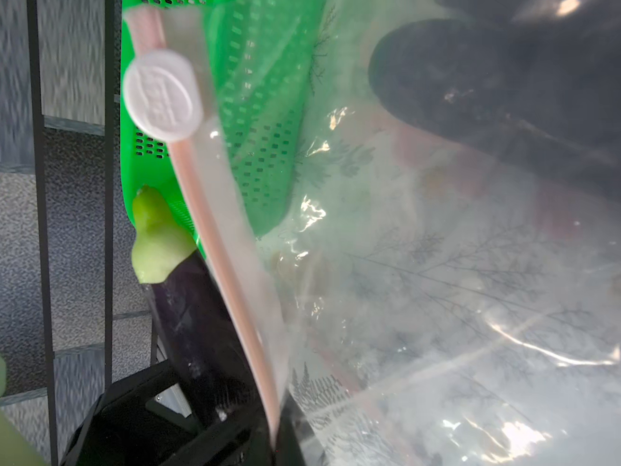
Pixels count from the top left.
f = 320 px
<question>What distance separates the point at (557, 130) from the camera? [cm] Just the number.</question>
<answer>15.5</answer>
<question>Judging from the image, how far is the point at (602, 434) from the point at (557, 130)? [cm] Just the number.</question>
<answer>11.9</answer>
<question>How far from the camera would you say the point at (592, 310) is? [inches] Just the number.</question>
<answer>5.7</answer>
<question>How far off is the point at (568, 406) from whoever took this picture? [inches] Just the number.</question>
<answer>5.9</answer>
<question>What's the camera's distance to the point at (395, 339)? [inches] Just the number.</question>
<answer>8.2</answer>
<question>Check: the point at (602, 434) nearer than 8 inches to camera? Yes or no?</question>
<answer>yes</answer>
